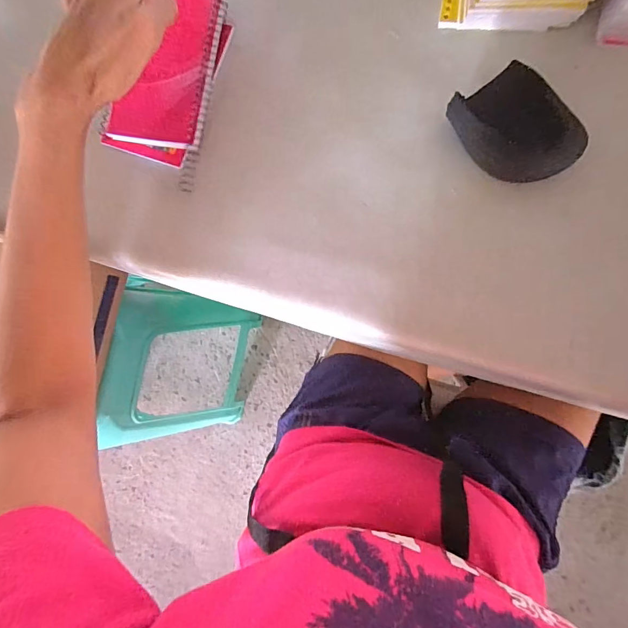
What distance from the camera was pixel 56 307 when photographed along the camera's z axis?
0.27 meters

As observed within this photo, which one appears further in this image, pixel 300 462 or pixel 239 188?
pixel 300 462

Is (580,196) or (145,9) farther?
(580,196)

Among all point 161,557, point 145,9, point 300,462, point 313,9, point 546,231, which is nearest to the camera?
point 145,9

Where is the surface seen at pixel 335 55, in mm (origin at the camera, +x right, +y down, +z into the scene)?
(17, -213, 332)

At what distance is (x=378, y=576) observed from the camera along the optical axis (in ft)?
0.80

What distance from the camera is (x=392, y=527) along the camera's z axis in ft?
1.14

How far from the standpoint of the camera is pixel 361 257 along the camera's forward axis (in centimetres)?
32.0

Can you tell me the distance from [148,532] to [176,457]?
0.760 feet

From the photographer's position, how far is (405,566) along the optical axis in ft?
0.84

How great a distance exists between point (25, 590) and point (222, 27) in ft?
1.31

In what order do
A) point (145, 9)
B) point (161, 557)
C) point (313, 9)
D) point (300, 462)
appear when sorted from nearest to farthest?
point (145, 9) < point (313, 9) < point (300, 462) < point (161, 557)

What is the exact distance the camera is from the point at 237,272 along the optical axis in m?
0.33

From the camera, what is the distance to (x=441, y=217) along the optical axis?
12.38 inches

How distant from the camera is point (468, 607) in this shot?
0.769ft

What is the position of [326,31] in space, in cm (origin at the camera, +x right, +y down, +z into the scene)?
(0.9, -23.6, 33.6)

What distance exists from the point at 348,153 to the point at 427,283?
121mm

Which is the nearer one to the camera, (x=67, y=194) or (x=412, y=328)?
(x=67, y=194)

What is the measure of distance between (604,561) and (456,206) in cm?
110.9

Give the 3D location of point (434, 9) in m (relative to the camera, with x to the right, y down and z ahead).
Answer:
(0.095, -0.241, 0.321)

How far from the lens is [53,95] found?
0.783ft

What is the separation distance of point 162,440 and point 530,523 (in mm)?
982

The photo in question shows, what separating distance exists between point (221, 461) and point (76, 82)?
3.403ft
